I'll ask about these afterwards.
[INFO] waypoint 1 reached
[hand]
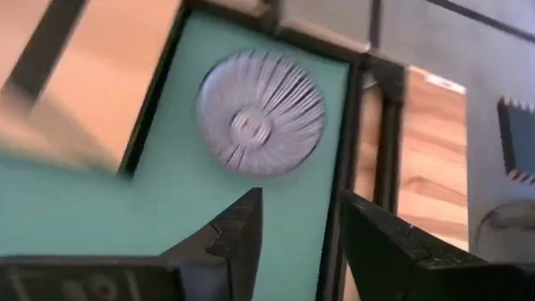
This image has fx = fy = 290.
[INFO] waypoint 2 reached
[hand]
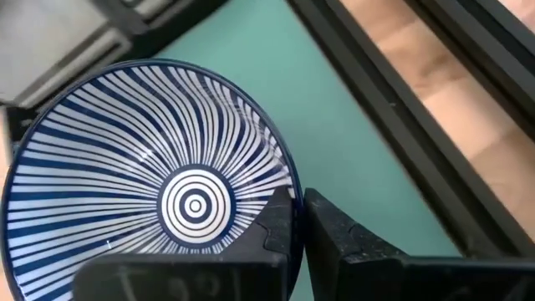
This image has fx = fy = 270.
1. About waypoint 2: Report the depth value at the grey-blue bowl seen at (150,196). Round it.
Roughly 0.15 meters
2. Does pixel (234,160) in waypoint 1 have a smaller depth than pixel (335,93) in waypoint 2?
No
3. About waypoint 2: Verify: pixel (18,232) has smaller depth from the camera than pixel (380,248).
No
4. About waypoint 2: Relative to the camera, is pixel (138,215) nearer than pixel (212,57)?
Yes
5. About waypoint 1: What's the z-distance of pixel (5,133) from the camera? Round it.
Roughly 0.22 meters
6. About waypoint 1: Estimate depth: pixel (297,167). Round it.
Roughly 0.33 meters
